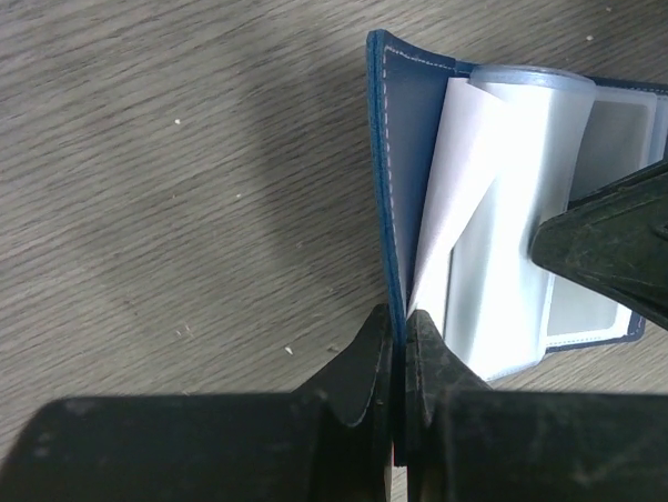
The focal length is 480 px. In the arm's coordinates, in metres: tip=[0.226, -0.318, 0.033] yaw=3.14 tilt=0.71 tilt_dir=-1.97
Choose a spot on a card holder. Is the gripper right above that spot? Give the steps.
Card holder: pixel (402, 137)
Going straight down, the gripper lands at: (379, 301)
Offset right in the picture ≈ -0.003 m
Offset up in the picture ≈ 0.054 m
Picture right, in the arm's axes = (cos(yaw), sin(yaw)) = (cos(3.14), sin(3.14)) = (-1.000, 0.002)
Picture up, in the arm's axes = (-sin(yaw), cos(yaw)) = (-0.002, -1.000)
Move = offset right · picture right + offset up · picture up = -0.003 · (-1.000, 0.002) + 0.054 · (-0.002, -1.000) = (0.003, -0.054) m
Goal = tip + move = (0.226, -0.318) + (0.003, -0.054) = (0.229, -0.372) m
Length of the move = √(0.003² + (-0.054)²) = 0.054 m
Lined up (within 0.02 m)? 0.054 ≥ 0.02, so no
